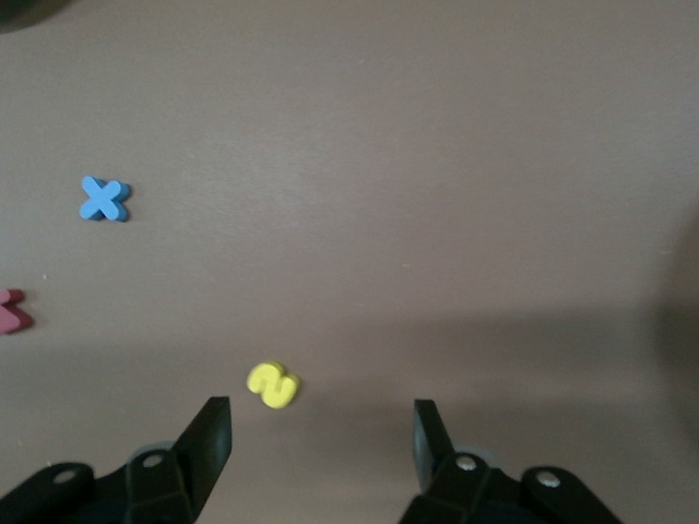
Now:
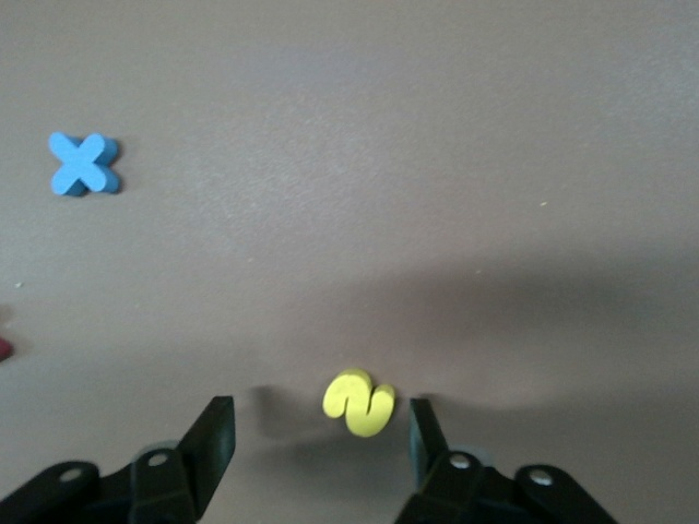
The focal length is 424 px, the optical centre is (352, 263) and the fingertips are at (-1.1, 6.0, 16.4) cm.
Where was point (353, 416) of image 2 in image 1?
[267, 393]
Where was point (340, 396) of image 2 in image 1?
[259, 378]
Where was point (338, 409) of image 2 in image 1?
[257, 387]
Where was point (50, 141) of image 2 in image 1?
[83, 181]
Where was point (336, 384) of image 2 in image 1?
[257, 370]
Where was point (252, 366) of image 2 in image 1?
[204, 352]
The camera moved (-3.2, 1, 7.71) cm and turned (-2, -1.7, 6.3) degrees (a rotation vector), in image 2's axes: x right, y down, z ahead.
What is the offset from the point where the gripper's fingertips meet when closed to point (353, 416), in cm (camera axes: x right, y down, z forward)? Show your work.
Same point in image 1: (267, 393)
Lens distortion: small
Corrected for the turn = (267, 393) rotated by (2, 1.7, -6.3) degrees = (295, 384)
Disparity in x = 295 - 353 = -58 px
Pixels from centre = 295 - 352 = -57 px
Depth = (focal length * move right - pixels from centre * move ahead) / disparity = (424 * (-3.2) - (-57) * 7.71) / (-58) = (-1356.8 - (-439.47)) / (-58) = -917.33 / (-58) = 15.8 cm
Right of the camera = (x - centre x) * depth / focal length = (353 - 352) * 15.8 / 424 = 0.0 cm
Down from the camera = (y - centre y) * depth / focal length = (416 - 263) * 15.8 / 424 = 5.7 cm
From the fingertips = (right, down, depth) - fingertips = (0.0, 5.7, 15.8) - (-1.1, 6.0, 16.4) = (1.1, -0.3, -0.6) cm
Would closing now pinch that exact spot? yes
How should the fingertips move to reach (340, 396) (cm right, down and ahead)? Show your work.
Same point in image 1: (259, 378)
Lens distortion: small
Corrected for the turn = (259, 378) rotated by (2, 1.7, -6.3) degrees = (285, 370)
Disparity in x = 285 - 340 = -55 px
Pixels from centre = 285 - 352 = -67 px
Depth = (focal length * move right - pixels from centre * move ahead) / disparity = (424 * (-3.2) - (-67) * 7.71) / (-55) = (-1356.8 - (-516.57)) / (-55) = -840.23 / (-55) = 15.3 cm
Right of the camera = (x - centre x) * depth / focal length = (340 - 352) * 15.3 / 424 = -0.4 cm
Down from the camera = (y - centre y) * depth / focal length = (396 - 263) * 15.3 / 424 = 4.8 cm
From the fingertips = (right, down, depth) - fingertips = (-0.4, 4.8, 15.3) - (-1.1, 6.0, 16.4) = (0.7, -1.2, -1.1) cm
Would closing now pinch that exact spot? maybe
